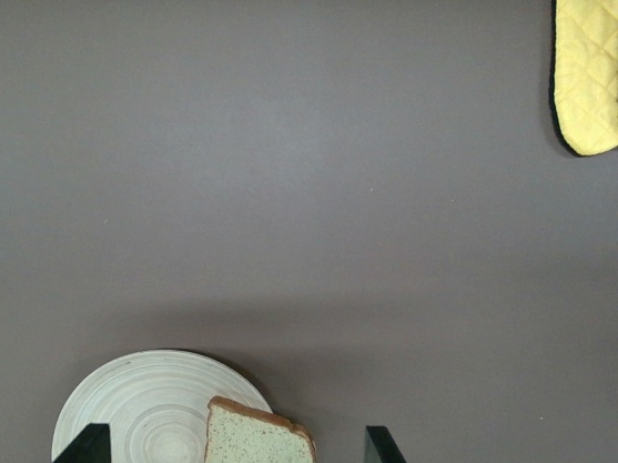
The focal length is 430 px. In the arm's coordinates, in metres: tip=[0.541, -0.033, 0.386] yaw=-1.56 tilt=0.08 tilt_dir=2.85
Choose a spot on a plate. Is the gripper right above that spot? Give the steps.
Plate: at (153, 394)
Going straight down, the gripper lands at: (265, 268)
Error right in the picture ≈ -0.151 m
Error up in the picture ≈ -0.160 m
Picture right, in the arm's axes = (cos(yaw), sin(yaw)) = (cos(-1.56), sin(-1.56)) = (0.011, -1.000)
Picture up, in the arm's axes = (-sin(yaw), cos(yaw)) = (1.000, 0.011)
Move = error right × picture right + error up × picture up = -0.151 × (0.011, -1.000) + (-0.160) × (1.000, 0.011) = (-0.162, 0.149) m
New position = tip + move = (0.541, -0.033) + (-0.162, 0.149) = (0.379, 0.116) m
Distance to move = √((-0.162)² + 0.149²) = 0.220 m
Lined up (within 0.02 m)? 0.220 ≥ 0.02, so no
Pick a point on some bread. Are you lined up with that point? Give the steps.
Bread: at (259, 452)
Going straight down, the gripper lands at: (265, 268)
Error right in the picture ≈ -0.012 m
Error up in the picture ≈ -0.220 m
Picture right, in the arm's axes = (cos(yaw), sin(yaw)) = (cos(-1.56), sin(-1.56)) = (0.011, -1.000)
Picture up, in the arm's axes = (-sin(yaw), cos(yaw)) = (1.000, 0.011)
Move = error right × picture right + error up × picture up = -0.012 × (0.011, -1.000) + (-0.220) × (1.000, 0.011) = (-0.220, 0.010) m
New position = tip + move = (0.541, -0.033) + (-0.220, 0.010) = (0.321, -0.023) m
Distance to move = √((-0.220)² + 0.010²) = 0.220 m
Lined up (within 0.02 m)? 0.220 ≥ 0.02, so no
